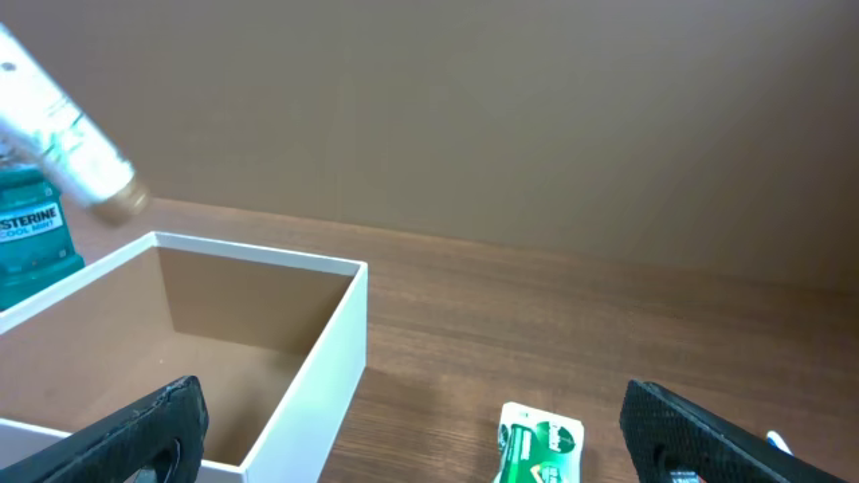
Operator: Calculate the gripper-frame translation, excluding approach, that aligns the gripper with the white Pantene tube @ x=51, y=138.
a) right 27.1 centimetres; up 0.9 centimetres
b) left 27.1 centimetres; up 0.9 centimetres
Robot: b
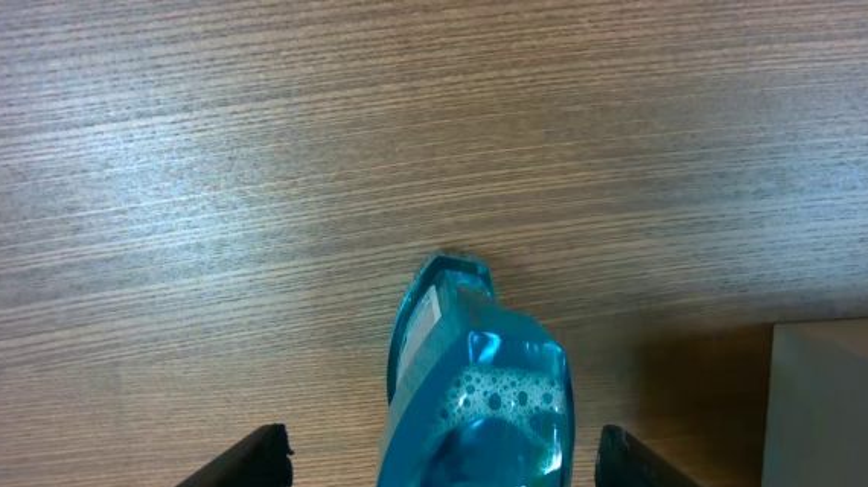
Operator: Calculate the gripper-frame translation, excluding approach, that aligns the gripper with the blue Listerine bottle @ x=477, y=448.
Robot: Right 0.7 centimetres; up 0.5 centimetres
